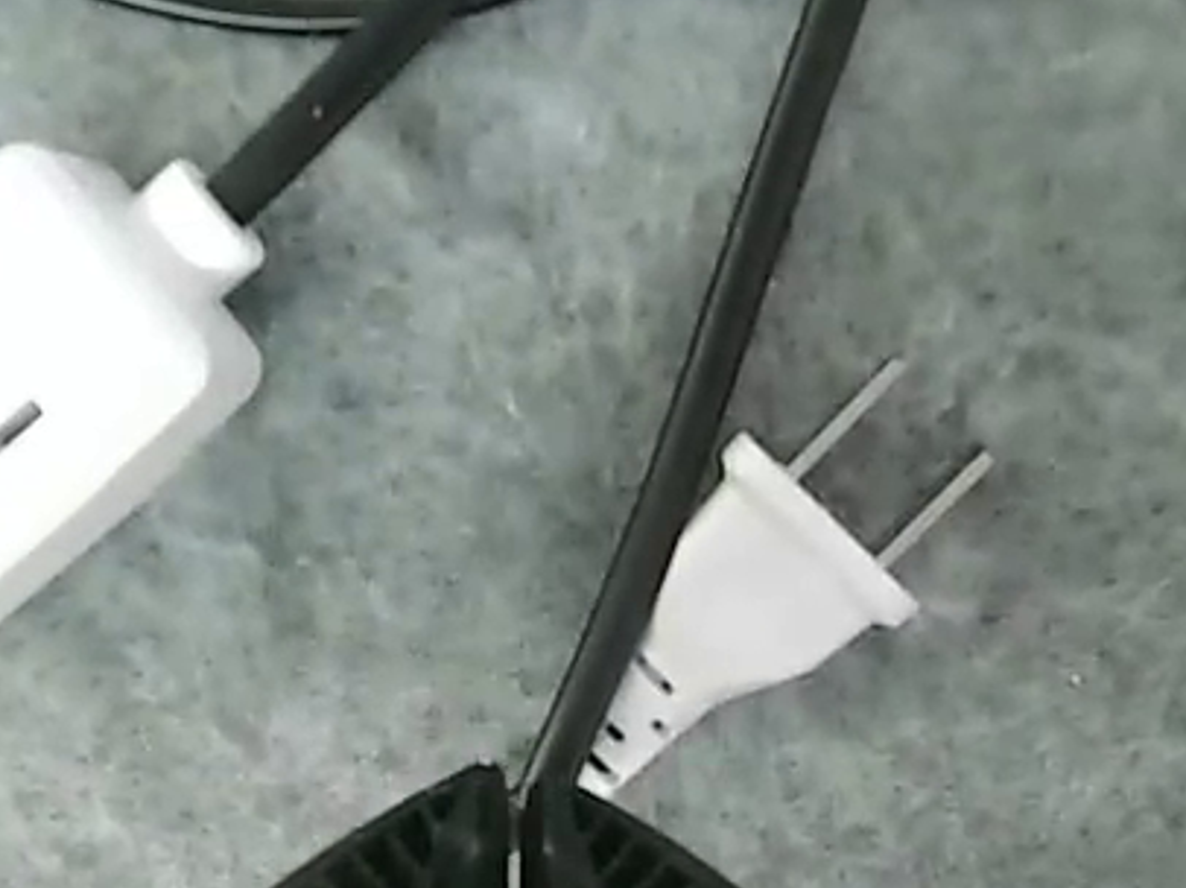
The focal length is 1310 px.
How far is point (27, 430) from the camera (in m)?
0.12
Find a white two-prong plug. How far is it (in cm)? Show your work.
Position in the image: (781, 588)
Edge pixels: (678, 543), (861, 635)
Span in the image = sqrt((861 - 678)^2 + (635 - 543)^2) = 205 px
True span: about 2.0 cm
Distance = focal length * true span / span in the image = 1310 * 2.0 / 205 = 12.8 cm
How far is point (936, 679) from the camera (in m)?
0.14
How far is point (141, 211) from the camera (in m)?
0.12
